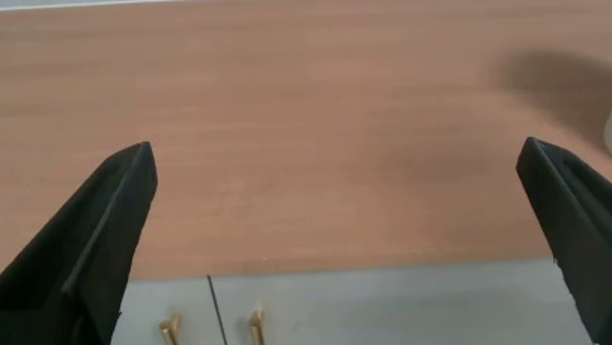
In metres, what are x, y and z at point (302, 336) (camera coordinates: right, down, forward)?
(-0.003, 0.163, 0.487)

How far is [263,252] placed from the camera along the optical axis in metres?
0.410

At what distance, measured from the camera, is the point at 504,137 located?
52.7 cm

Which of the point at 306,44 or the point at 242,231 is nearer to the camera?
the point at 242,231

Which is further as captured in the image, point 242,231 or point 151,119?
point 151,119

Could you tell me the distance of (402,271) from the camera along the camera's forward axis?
16.23 inches

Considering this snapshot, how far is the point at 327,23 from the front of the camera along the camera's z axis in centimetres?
77.1

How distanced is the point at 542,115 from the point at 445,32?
0.236 m

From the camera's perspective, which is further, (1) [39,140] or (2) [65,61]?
(2) [65,61]

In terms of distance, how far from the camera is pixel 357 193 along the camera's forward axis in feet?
1.524

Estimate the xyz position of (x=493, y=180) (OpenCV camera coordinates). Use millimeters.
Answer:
(181, 7, 474)

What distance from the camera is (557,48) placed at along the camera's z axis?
0.685 meters

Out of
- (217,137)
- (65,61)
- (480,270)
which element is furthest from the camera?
(65,61)

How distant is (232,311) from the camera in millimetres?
445

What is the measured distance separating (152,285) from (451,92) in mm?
409

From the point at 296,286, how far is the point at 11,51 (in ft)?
1.940

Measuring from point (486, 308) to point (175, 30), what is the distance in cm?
58.8

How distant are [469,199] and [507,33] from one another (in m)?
0.387

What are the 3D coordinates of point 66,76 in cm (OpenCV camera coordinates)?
(-32.2, -12.9, 66.0)

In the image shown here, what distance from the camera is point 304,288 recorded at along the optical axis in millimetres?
424

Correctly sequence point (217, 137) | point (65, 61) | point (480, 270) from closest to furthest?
point (480, 270) < point (217, 137) < point (65, 61)

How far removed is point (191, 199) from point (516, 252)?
291mm

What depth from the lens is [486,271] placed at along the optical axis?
42.2cm
